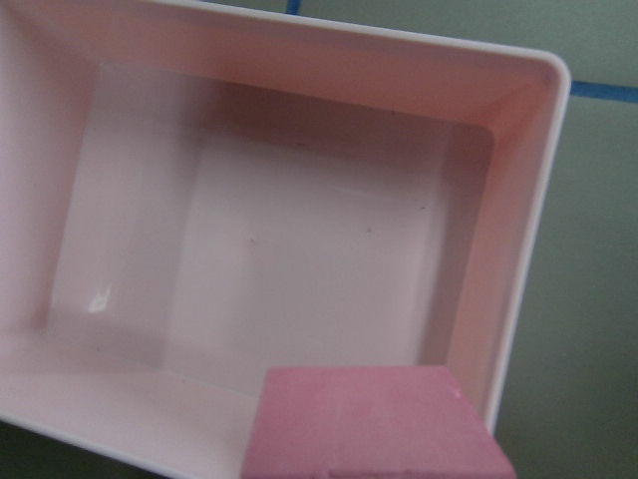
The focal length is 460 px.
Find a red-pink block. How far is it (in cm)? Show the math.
Position in the image: (329, 423)
Endpoints: (254, 422), (481, 422)
Apparent size = 481 - 254 = 227 px
Real size: about 6.2 cm
Depth = focal length * real size / apparent size = 460 * 6.2 / 227 = 12.6 cm
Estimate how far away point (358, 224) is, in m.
0.336
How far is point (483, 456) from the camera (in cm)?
11.2
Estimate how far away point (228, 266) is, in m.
0.350
